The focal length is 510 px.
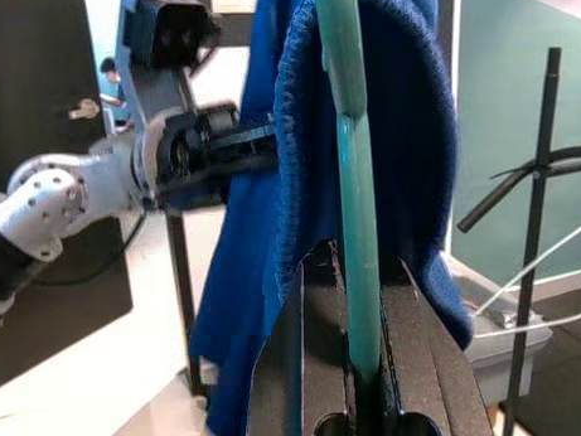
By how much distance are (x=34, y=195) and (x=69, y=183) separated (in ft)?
0.07

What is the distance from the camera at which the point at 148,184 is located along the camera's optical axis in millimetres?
323

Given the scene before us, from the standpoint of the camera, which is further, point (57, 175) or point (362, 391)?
point (57, 175)

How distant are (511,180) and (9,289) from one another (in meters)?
0.57

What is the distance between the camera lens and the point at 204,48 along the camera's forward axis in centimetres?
32.7

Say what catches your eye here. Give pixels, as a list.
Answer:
- teal hanger (357, 270)

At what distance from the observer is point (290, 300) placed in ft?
0.26

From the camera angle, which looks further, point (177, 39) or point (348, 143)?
point (177, 39)

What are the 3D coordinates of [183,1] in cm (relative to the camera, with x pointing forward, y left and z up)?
(29.5, 6.2, 12.6)

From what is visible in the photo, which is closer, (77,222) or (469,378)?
(469,378)

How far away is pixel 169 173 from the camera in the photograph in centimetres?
30.2

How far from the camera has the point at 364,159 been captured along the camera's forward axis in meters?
0.07

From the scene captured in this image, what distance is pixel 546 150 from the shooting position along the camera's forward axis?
0.72 metres

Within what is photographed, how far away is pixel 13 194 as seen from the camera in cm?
33.8

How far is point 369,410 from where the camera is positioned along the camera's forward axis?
0.07 m

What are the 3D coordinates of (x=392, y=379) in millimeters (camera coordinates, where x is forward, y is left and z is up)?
(68, -14, -21)
